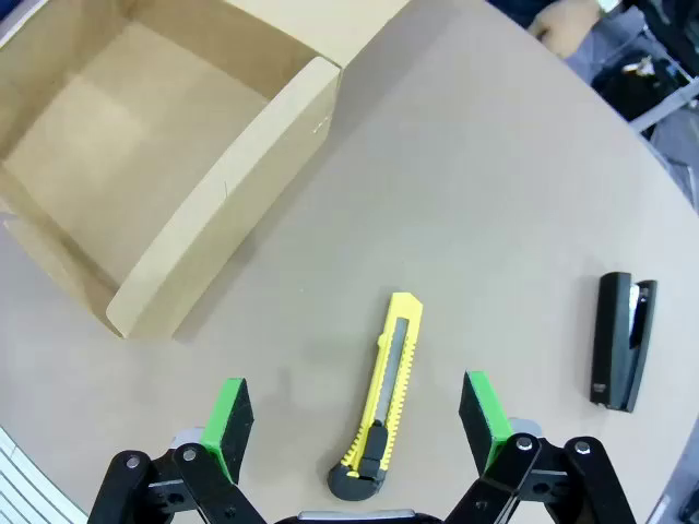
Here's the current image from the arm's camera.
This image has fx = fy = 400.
Operator: what is distance of the black stapler at (623, 342) to the camera
I need it in metres. No need to be exact.
Robot: about 0.27 metres
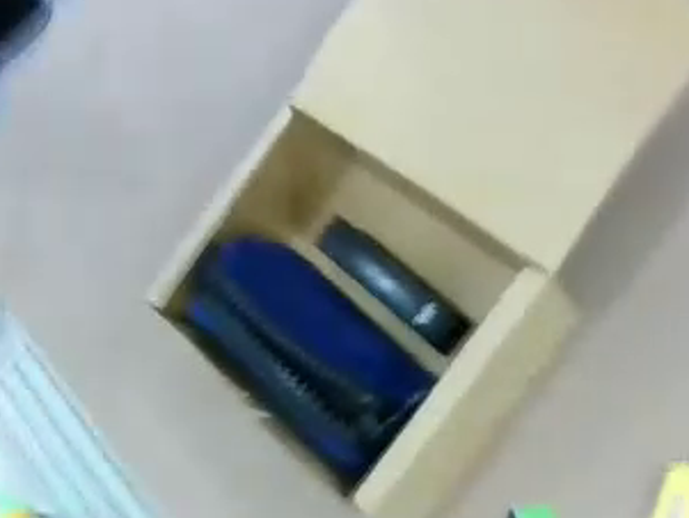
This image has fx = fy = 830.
Operator: what is distance of the black stapler at (390, 287) to the camera
I need it in metres. No need to be exact.
Robot: about 0.56 metres
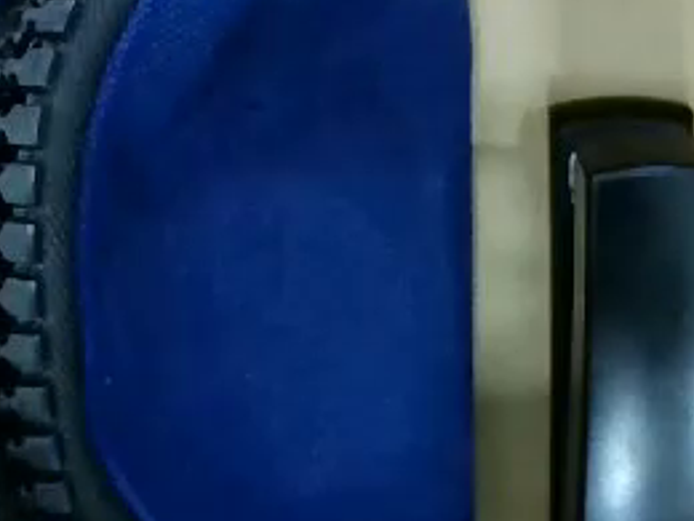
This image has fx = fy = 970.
Operator: what is distance of the stapler at (647, 388) to the camera
I need it in metres. No need to be exact.
Robot: about 0.18 metres
